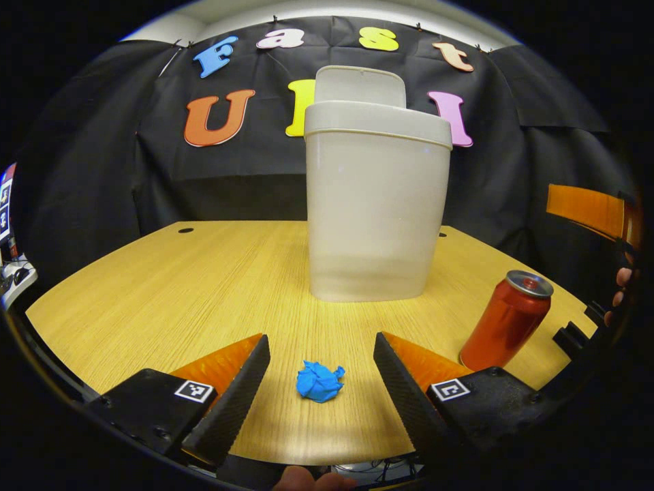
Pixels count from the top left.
Q1. What's the distance from my viewpoint to the surface at (174, 275)?
(A) 0.308 metres
(B) 0.178 metres
A1. A

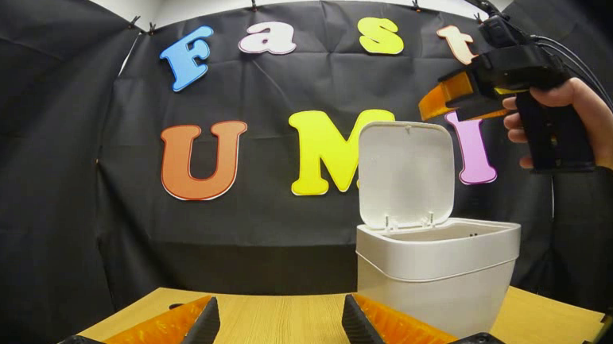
Q2. What's the distance from my viewpoint to the white garbage bin @ (437, 271)?
(A) 0.295 metres
(B) 0.204 metres
A2. B

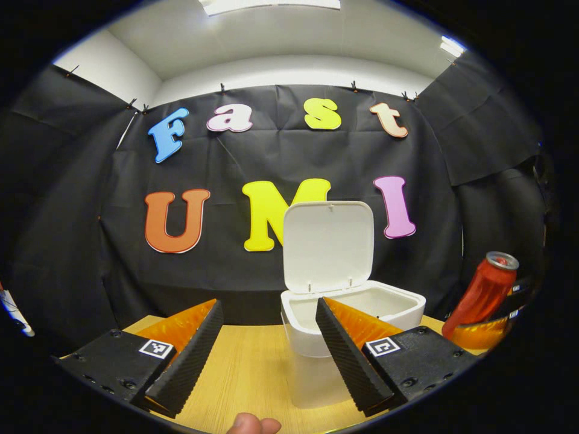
Q3. What's the distance from my viewpoint to the bin @ (329, 249)?
(A) 0.213 metres
(B) 0.340 metres
A3. B

